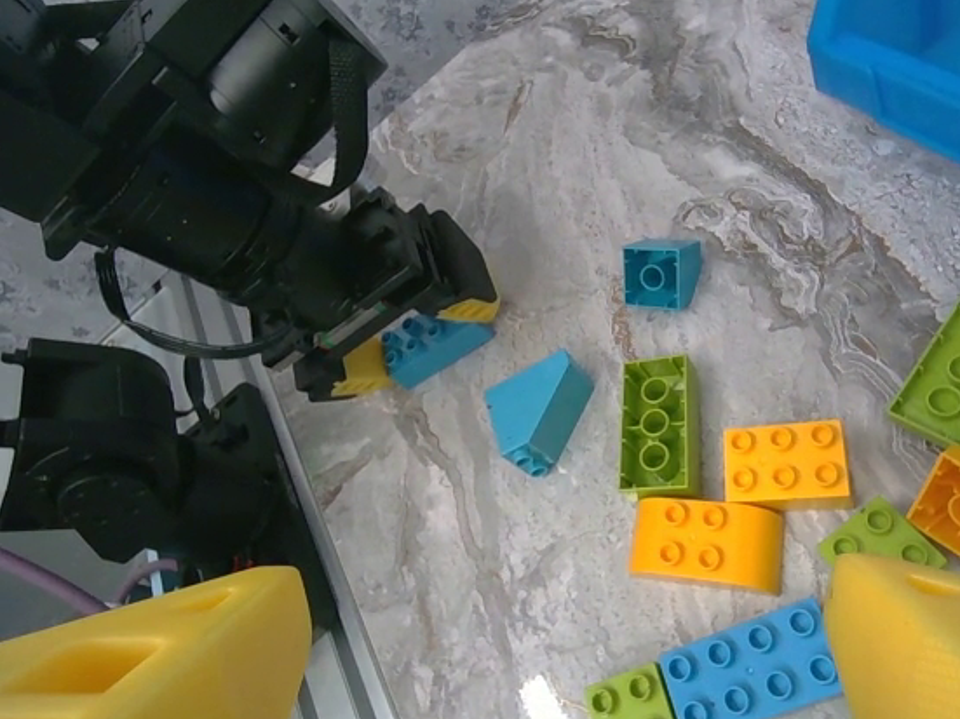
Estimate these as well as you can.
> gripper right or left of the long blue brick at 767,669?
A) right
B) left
B
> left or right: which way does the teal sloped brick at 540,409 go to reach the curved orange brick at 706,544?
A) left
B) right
B
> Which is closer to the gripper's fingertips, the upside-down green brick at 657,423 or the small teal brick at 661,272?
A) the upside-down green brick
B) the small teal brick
A
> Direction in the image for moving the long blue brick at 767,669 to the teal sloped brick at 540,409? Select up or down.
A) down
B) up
B
